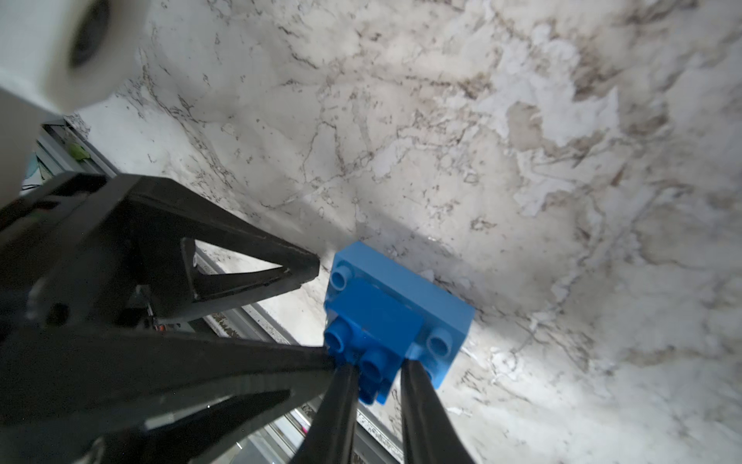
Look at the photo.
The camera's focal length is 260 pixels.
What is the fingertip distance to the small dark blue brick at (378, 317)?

2.1 cm.

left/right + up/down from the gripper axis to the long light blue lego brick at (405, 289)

Right: 1.2 cm, up: 2.1 cm.

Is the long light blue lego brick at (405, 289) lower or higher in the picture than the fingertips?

Higher.

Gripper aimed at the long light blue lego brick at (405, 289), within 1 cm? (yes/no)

No.

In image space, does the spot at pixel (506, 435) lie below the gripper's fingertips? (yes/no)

Yes.

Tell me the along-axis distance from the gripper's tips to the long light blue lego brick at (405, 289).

2.2 cm.

